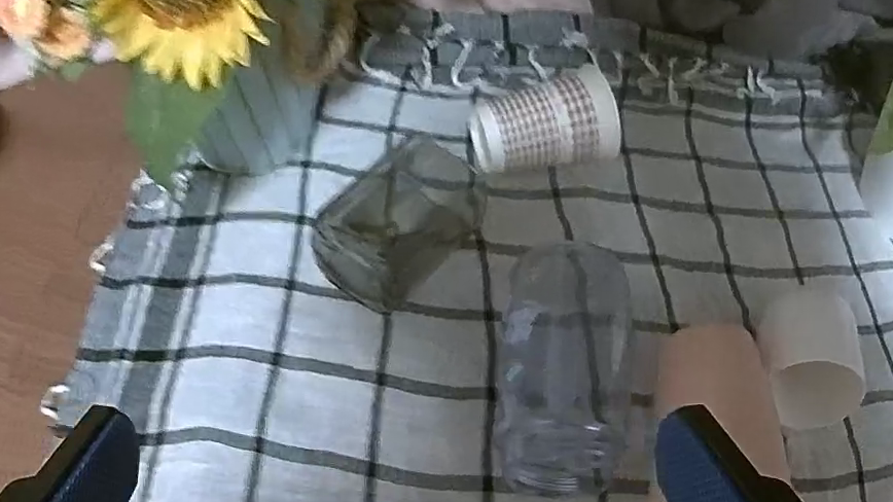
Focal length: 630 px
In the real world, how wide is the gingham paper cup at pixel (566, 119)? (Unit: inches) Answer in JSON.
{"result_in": 2.2}
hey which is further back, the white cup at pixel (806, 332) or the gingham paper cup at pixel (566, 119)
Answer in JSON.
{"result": "gingham paper cup"}
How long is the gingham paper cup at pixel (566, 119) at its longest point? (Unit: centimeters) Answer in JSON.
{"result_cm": 10.4}
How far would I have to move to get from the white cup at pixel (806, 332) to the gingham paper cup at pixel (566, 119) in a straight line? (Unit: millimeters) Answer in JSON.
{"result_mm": 208}
